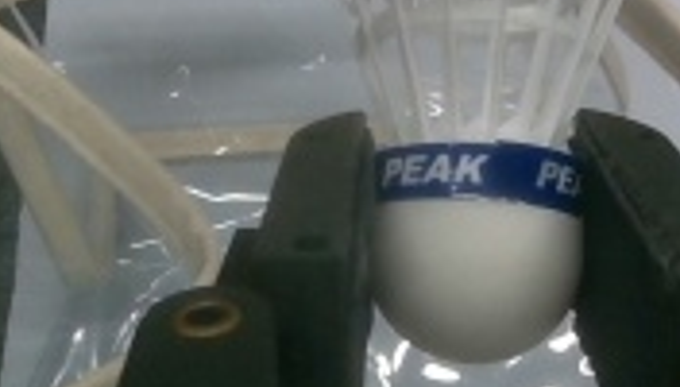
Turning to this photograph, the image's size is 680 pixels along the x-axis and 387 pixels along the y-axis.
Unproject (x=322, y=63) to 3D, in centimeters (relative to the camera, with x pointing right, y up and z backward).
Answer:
(-0.6, 5.2, -33.2)

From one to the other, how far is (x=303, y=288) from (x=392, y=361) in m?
0.232

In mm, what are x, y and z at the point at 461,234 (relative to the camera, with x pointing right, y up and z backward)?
(12, -4, -84)

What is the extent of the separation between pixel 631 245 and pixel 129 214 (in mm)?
249

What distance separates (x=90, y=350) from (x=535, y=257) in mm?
232

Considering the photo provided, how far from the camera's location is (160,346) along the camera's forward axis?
0.067 meters

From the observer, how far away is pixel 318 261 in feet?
0.240

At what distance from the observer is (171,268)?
11.83 inches

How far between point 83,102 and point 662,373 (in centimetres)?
11.6

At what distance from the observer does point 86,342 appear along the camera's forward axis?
28.8 centimetres

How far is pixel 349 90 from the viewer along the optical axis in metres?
0.330

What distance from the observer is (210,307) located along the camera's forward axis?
71mm

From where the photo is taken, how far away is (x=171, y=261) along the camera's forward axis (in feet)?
0.989

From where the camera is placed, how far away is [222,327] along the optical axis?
0.069 metres

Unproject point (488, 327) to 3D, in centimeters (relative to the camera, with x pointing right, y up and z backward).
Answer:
(1.5, -1.3, -8.5)

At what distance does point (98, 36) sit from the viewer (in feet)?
1.075
